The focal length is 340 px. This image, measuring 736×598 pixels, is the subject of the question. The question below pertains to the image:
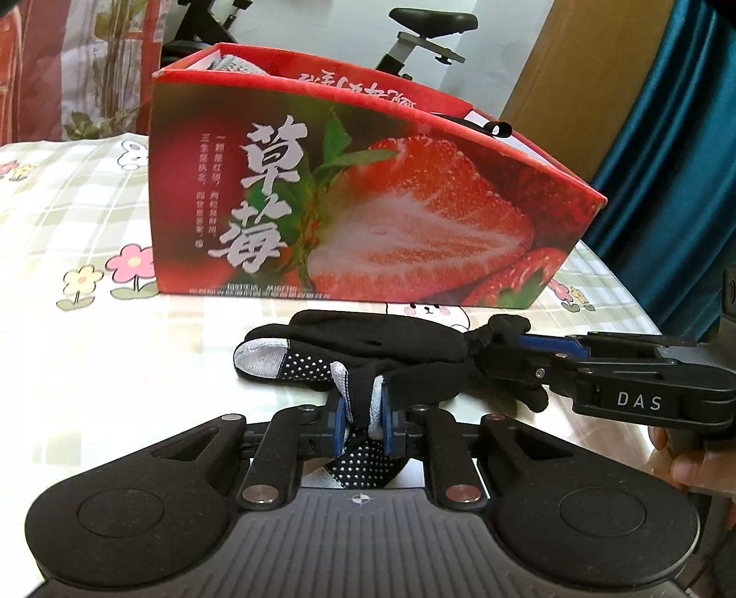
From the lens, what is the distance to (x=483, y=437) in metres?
0.091

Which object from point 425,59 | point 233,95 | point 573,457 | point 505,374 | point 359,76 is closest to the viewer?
point 573,457

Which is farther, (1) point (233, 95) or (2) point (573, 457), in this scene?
(1) point (233, 95)

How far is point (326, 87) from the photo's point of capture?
12.5cm

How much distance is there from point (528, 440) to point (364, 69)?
14.33 inches

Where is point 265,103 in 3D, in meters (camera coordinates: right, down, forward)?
(-0.041, -0.087, 0.122)

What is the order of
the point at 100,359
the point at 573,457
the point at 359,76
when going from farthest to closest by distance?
the point at 359,76, the point at 100,359, the point at 573,457

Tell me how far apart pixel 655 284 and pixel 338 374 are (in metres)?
0.815

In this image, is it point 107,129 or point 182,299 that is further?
point 107,129

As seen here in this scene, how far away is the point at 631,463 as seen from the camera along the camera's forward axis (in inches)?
7.71

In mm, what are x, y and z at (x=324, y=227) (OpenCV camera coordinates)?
(-20, -44, 178)

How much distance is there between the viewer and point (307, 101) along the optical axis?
4.97 inches

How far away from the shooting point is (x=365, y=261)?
202 mm

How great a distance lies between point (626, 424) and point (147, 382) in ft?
1.178

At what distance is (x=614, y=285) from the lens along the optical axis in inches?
17.13

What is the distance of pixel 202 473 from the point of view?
0.204 feet

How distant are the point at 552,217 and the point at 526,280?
0.063 meters

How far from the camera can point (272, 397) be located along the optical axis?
162 millimetres

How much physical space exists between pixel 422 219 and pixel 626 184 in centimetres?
86.4

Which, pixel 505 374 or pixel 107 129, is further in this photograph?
pixel 107 129

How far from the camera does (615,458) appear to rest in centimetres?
19.7

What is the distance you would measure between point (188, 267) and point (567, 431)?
27.0cm

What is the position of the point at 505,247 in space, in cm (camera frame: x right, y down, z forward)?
(10.0, -4.4, 22.3)
